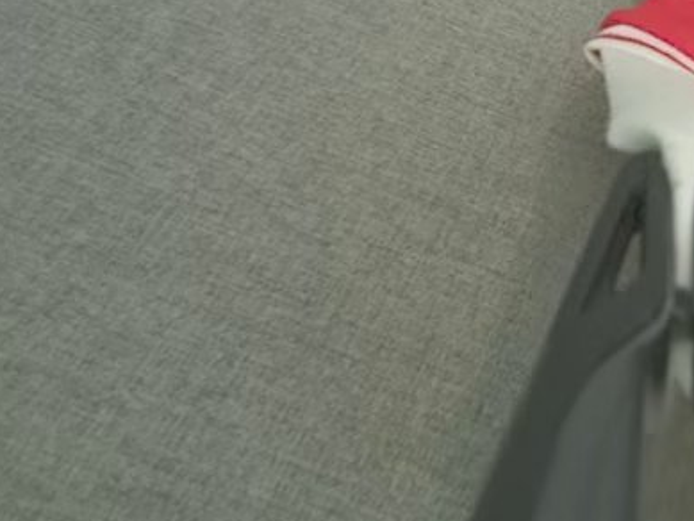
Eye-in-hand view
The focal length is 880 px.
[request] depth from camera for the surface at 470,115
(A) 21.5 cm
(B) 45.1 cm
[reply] (A) 21.5 cm
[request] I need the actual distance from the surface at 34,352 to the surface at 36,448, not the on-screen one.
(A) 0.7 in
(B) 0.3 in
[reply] (A) 0.7 in
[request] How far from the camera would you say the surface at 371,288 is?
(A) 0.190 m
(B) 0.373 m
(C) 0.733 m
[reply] (A) 0.190 m
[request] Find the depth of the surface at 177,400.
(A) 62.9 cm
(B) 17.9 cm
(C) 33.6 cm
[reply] (B) 17.9 cm
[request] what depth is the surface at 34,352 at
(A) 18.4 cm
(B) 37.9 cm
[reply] (A) 18.4 cm
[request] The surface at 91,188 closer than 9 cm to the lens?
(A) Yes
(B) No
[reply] (B) No
